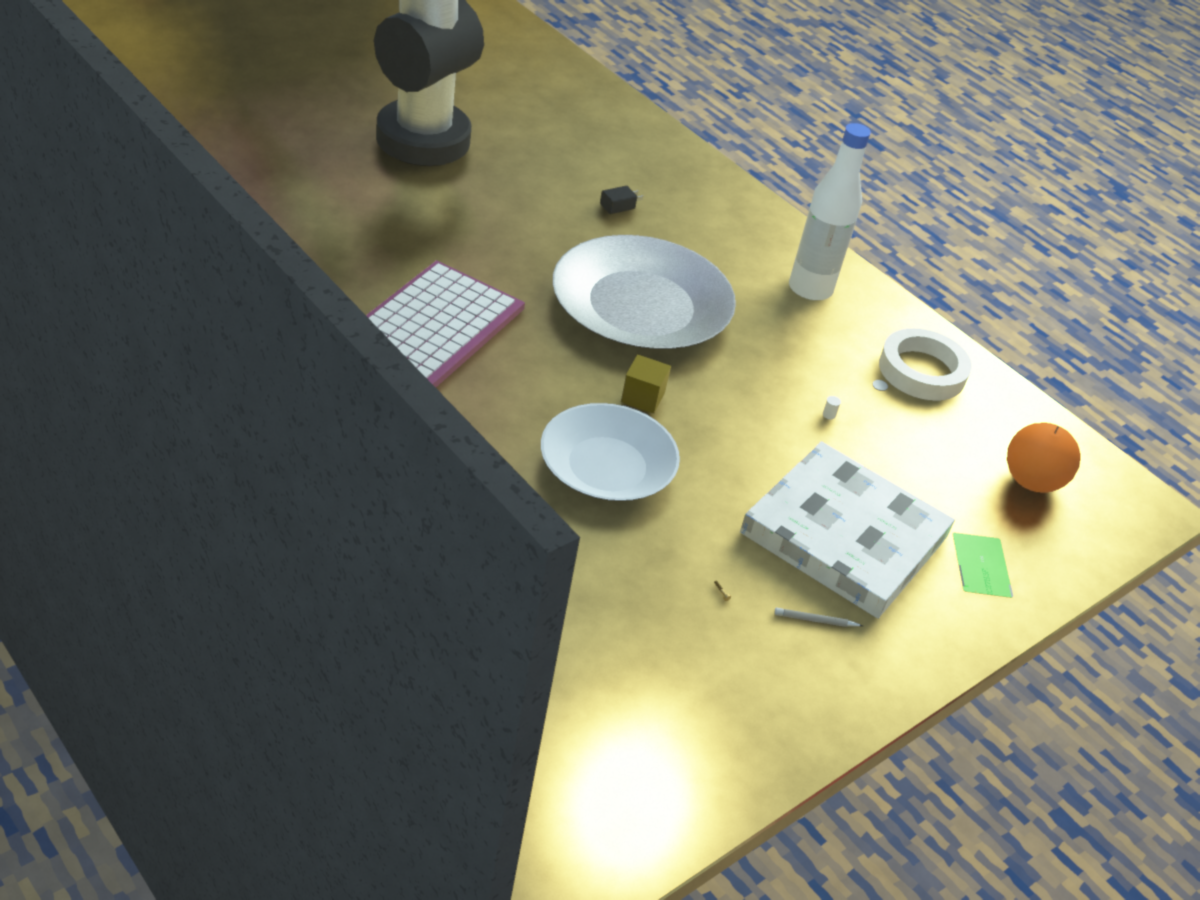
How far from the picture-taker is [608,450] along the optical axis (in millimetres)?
1554

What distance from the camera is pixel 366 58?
2.110m

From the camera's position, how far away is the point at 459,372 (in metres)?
1.620

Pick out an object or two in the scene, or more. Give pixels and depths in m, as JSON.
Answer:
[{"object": "block", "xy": [645, 384], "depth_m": 1.593}, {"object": "box", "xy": [848, 528], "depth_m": 1.481}]

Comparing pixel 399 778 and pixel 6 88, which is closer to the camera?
pixel 399 778

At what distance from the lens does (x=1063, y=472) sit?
156.3 cm

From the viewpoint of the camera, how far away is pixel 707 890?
1960 mm

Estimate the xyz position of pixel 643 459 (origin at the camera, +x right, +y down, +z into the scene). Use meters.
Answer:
(0.047, 0.010, 1.551)

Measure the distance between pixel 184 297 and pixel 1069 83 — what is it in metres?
3.492

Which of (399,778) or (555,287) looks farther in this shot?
(555,287)

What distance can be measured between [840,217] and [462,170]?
52.5 centimetres

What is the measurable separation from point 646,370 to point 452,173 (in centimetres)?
49.1

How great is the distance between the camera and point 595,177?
1.960 meters

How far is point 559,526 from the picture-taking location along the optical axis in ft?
2.301

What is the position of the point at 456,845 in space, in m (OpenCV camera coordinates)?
(-0.093, 0.256, 0.921)

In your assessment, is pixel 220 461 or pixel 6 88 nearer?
pixel 220 461

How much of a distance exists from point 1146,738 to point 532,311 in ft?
4.153

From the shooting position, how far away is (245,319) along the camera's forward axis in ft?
2.924
